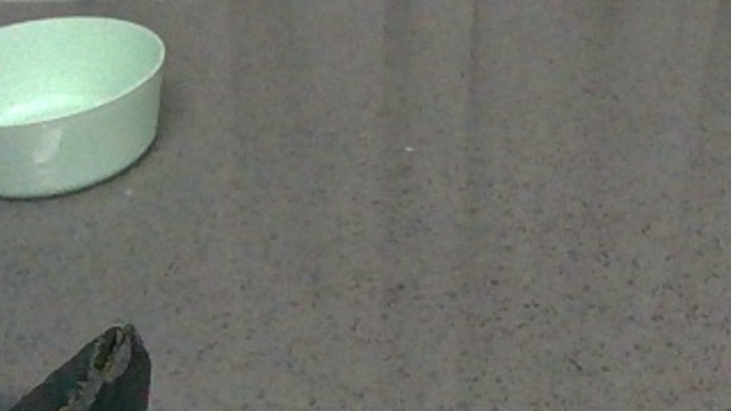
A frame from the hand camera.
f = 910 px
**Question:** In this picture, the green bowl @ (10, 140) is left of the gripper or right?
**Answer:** Left.

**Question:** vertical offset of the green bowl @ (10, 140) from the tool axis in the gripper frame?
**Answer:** Down 12.0 centimeters.

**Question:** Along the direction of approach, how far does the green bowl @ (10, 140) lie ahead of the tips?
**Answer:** 25.1 centimeters.

